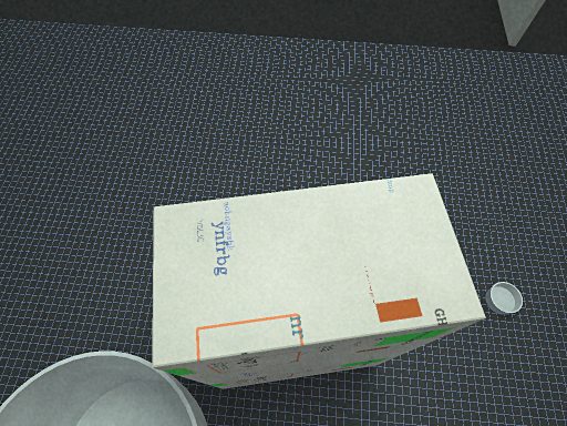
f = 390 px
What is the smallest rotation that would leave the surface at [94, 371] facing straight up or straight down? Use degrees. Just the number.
84

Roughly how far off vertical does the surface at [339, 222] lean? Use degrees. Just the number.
90

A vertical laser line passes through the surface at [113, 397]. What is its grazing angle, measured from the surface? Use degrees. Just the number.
89

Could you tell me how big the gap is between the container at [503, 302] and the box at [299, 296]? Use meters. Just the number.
0.14

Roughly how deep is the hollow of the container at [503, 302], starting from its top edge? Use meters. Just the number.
0.01

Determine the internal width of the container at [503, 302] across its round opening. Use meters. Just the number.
0.03

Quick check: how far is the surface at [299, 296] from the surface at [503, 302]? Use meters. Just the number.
0.36

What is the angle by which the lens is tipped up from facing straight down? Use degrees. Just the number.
27

